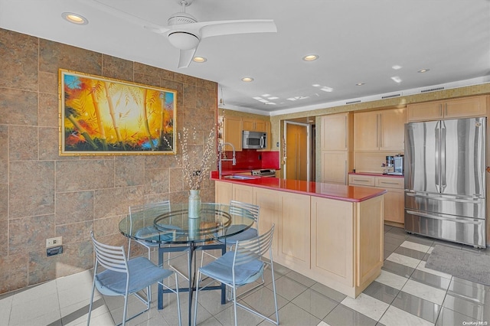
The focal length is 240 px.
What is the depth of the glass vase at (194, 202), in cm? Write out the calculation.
Opposite edges: (194, 189), (194, 218)
Actual span ≈ 27.2 cm
Span in the image = 218 − 189 = 29 px
Depth = focal length × actual span / span in the image = 240 × 27.2 / 29 = 225.1 cm
